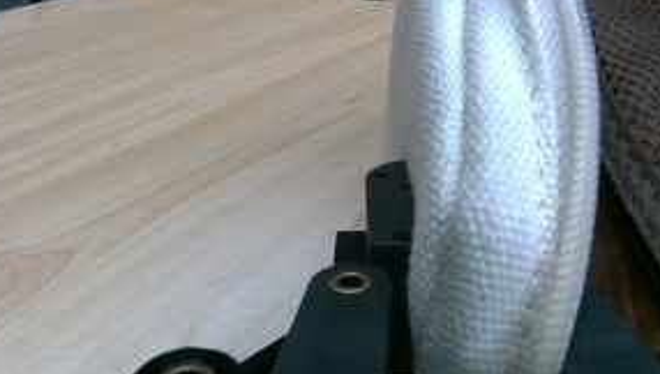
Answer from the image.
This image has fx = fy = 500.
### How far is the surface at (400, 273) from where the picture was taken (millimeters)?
84 mm

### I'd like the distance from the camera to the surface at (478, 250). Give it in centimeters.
6.7 cm

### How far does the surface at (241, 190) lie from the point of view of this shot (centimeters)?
26.3 cm

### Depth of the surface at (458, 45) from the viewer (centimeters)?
7.6 cm

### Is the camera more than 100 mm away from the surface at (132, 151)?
Yes

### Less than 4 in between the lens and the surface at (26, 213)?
No

